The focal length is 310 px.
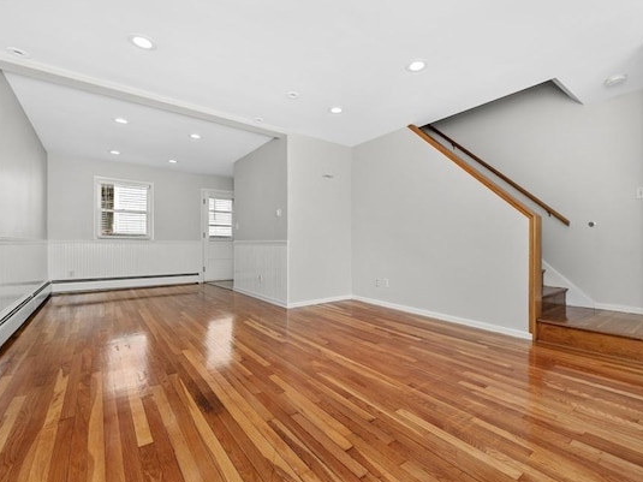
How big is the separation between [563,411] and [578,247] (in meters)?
2.67

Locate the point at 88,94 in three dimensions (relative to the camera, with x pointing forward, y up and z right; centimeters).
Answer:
(357, 159, -251)

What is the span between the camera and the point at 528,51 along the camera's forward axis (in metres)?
2.49

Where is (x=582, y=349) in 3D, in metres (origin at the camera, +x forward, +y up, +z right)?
(2.57, -0.96, 2.31)

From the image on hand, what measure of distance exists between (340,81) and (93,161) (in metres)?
5.81

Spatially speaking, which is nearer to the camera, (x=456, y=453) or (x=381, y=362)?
(x=456, y=453)

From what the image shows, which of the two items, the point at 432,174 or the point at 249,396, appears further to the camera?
the point at 432,174

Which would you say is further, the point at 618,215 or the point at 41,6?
the point at 618,215

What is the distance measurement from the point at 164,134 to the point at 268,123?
1723 millimetres

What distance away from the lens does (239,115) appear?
159 inches

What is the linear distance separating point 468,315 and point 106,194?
23.3 feet

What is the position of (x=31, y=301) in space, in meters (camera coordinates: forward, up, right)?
(4.33, -0.79, -3.77)

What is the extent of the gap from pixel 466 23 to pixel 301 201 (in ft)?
9.67

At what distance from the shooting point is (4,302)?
10.1 feet

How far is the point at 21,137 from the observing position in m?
3.97

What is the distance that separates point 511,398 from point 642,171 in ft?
9.91

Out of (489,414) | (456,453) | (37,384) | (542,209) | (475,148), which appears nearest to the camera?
(456,453)

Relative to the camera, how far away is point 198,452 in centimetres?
140

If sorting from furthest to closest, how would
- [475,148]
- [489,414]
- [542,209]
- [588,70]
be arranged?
1. [475,148]
2. [542,209]
3. [588,70]
4. [489,414]

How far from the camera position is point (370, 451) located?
4.50 ft

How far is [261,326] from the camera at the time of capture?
352 centimetres

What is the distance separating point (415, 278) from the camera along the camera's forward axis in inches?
160

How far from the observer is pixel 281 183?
4.68 metres
